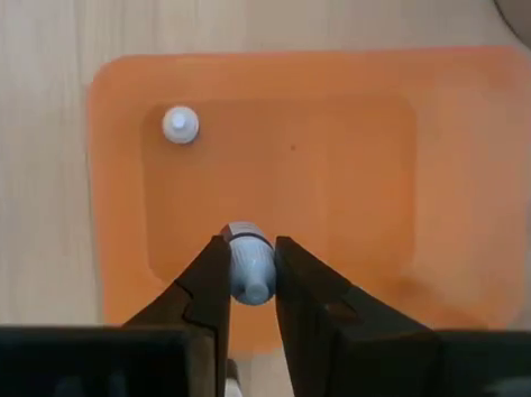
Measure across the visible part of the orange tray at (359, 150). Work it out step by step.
Physical size: about 26.8 cm
Opposite edges: (92, 197), (529, 186)
Size in the image = sqrt((529 - 92)^2 + (197 - 186)^2) = 437 px
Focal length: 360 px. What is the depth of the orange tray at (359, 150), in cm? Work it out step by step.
Depth = focal length * physical size / size in the image = 360 * 26.8 / 437 = 22.1 cm
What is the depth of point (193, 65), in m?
0.20
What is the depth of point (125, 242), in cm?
21.4
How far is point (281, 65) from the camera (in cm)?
20.7
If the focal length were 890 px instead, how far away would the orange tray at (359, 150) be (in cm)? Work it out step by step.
Depth = focal length * physical size / size in the image = 890 * 26.8 / 437 = 54.6 cm
